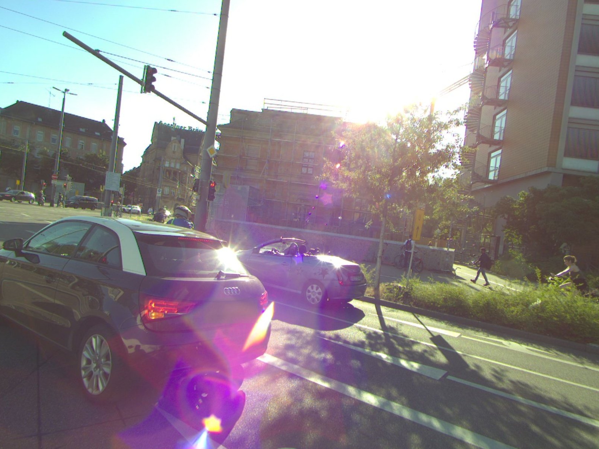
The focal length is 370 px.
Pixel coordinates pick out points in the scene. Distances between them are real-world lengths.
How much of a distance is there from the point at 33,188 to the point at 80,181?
11242 mm

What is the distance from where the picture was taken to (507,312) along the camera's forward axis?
8709 millimetres

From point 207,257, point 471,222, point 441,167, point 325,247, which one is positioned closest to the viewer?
point 207,257

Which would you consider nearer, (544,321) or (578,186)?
(544,321)

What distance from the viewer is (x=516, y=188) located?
103 ft

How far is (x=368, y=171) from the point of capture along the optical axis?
10.5 m

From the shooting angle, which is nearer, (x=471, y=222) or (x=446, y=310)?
(x=446, y=310)

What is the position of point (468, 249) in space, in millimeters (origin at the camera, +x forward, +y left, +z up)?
(36392, -16653, -2370)

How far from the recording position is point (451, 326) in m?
8.25

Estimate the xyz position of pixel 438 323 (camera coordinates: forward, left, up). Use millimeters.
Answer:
(8358, -3159, -2183)

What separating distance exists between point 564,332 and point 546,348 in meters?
1.20

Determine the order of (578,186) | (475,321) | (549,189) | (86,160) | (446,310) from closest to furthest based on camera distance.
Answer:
(475,321) < (446,310) < (549,189) < (578,186) < (86,160)

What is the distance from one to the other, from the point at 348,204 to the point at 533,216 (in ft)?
59.4

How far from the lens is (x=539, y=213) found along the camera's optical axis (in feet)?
78.4

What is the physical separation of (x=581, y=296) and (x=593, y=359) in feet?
7.35

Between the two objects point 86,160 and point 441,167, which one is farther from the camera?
point 86,160

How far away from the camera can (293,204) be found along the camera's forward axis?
39.2 m

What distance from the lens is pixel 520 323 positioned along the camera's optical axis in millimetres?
8435

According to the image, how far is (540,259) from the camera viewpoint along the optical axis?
80.6ft

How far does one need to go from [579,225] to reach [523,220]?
13.1 feet

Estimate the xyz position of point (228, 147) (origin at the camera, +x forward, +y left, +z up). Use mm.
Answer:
(40630, 7761, 8109)

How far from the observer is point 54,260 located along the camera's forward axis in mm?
3520

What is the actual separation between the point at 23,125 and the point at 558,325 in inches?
3800
